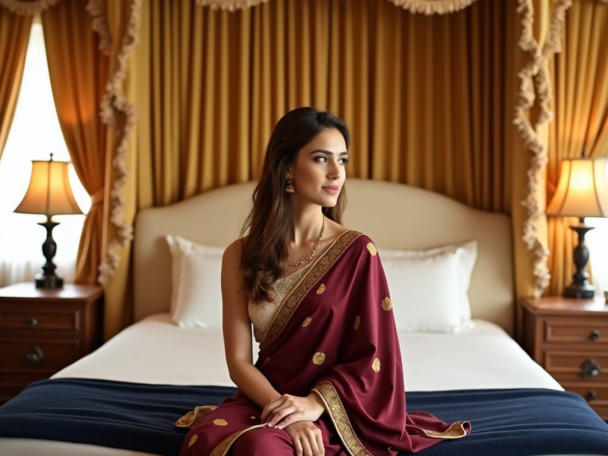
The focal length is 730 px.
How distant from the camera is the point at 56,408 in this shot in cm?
234

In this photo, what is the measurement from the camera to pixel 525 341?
3577 millimetres

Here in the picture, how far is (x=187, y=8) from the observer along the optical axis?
3.93 meters

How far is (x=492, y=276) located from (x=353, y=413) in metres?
1.93

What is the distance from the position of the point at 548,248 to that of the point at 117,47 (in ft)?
8.01

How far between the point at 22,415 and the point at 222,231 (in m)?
1.71

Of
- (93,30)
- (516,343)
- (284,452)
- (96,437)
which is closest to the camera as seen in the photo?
(284,452)

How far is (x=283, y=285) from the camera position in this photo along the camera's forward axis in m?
2.17

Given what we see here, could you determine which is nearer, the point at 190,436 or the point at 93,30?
the point at 190,436

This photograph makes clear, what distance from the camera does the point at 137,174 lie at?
3.91 metres

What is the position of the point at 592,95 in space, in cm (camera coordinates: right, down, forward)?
(150, -69, 377)

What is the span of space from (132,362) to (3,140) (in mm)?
1836

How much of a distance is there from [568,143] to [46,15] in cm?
289

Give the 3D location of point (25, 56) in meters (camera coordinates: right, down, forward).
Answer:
(-1.54, -0.95, 4.03)

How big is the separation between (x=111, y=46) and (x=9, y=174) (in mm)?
1035

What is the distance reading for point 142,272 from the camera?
3828 millimetres

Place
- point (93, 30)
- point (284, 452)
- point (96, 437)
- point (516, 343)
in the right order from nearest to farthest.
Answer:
1. point (284, 452)
2. point (96, 437)
3. point (516, 343)
4. point (93, 30)

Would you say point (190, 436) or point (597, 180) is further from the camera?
point (597, 180)

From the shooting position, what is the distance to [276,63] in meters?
3.94

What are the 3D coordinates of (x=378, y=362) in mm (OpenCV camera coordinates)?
(208, 374, 2036)

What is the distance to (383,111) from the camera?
3.94 metres

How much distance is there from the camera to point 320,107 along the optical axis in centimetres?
394

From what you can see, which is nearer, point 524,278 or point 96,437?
point 96,437
